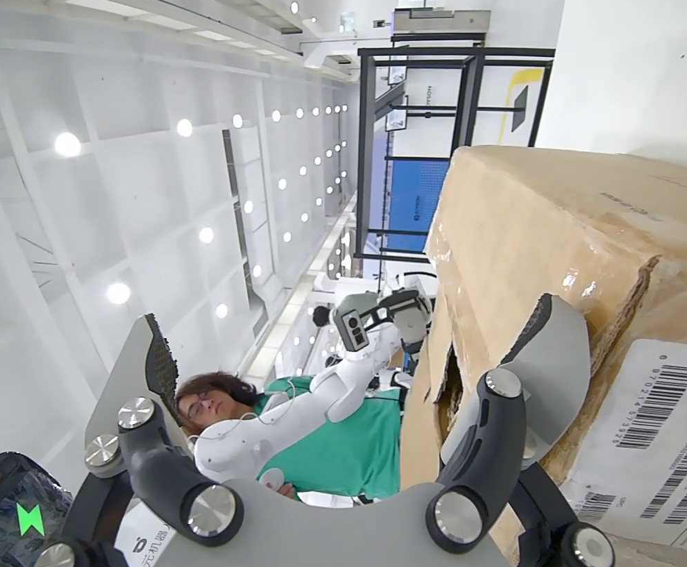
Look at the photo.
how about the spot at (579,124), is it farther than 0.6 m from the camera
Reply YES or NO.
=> NO
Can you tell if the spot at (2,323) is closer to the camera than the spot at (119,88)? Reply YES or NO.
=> YES
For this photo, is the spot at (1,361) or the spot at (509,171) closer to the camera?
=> The spot at (509,171)
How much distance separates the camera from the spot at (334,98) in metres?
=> 6.68 m
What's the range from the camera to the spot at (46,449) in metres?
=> 2.72 m
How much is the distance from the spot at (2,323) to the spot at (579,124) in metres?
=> 3.52 m
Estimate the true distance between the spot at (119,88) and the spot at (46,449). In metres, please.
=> 3.50 m
